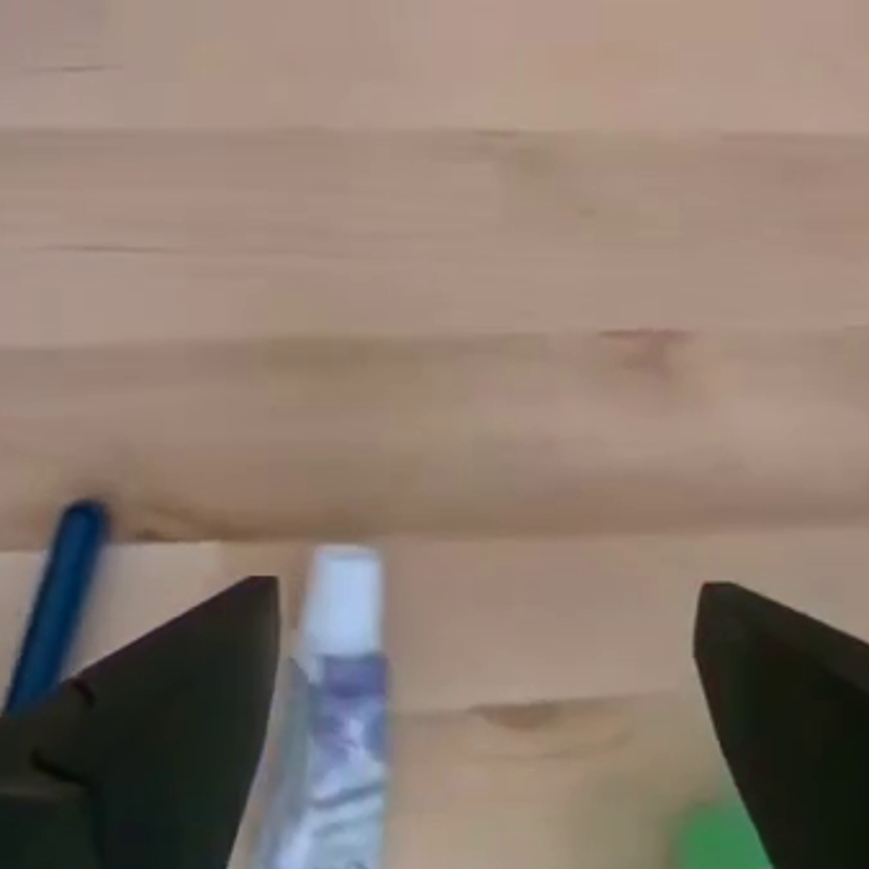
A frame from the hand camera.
horizontal and vertical end effector correction for the white tube at (x=322, y=734) (centimeters; count left and down as positive): 3.3, 6.1
the white tube at (x=322, y=734) along-axis offset from the jaw tips (centimeters): 5.3
